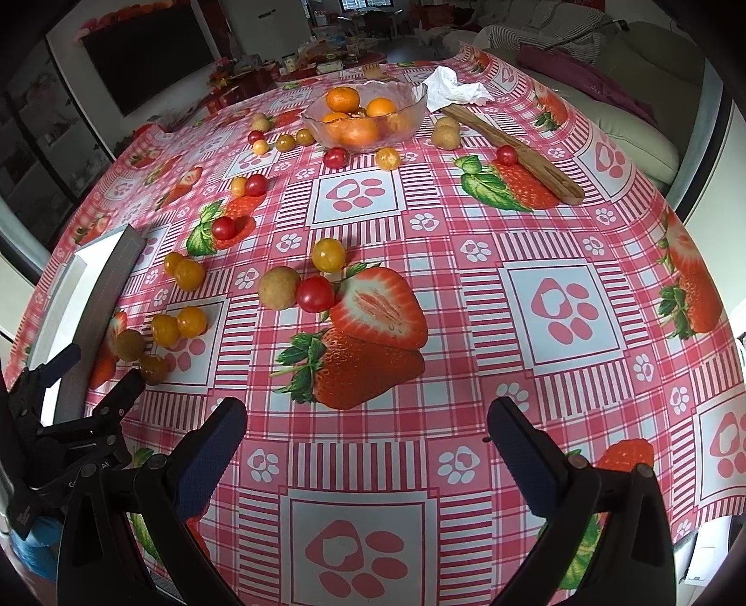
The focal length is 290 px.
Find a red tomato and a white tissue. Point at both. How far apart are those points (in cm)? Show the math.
Red tomato: pixel (314, 295), depth ≈ 15.4 cm
White tissue: pixel (444, 89), depth ≈ 26.0 cm
Gap across the image ≈ 29.8 cm
Depth gap = 26.0 - 15.4 = 10.6 cm
Straight-line distance = sqrt(gap across the image^2 + depth gap^2) = sqrt(29.8^2 + 10.6^2) = 31.6 cm
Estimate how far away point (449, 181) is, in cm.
20.5
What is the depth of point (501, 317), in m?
0.146
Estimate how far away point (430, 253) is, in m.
0.173
